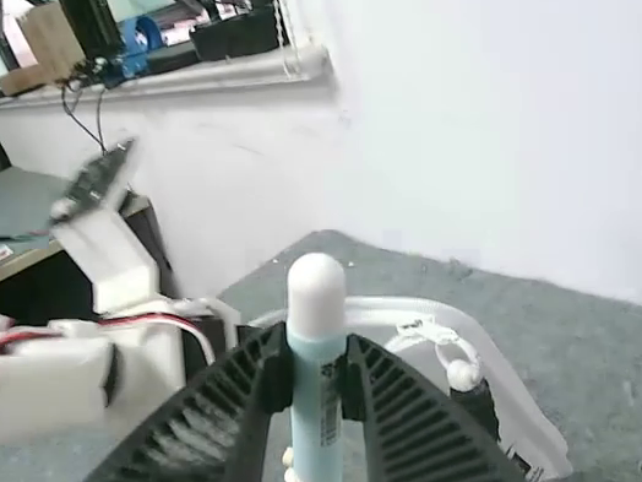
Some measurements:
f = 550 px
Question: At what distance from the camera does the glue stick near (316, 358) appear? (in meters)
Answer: The camera is separated from the glue stick near (316, 358) by 0.119 meters.

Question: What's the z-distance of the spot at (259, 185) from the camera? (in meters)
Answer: The spot at (259, 185) appears at a camera distance of 0.907 meters.

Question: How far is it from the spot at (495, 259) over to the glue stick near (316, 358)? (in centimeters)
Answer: The 3D distance between the spot at (495, 259) and the glue stick near (316, 358) comes to 55.8 centimeters.

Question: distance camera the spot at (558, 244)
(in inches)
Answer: The spot at (558, 244) has a depth from the camera of 22.2 inches.

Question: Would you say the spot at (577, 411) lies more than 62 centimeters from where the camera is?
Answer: no

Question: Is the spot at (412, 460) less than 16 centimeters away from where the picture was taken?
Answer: yes

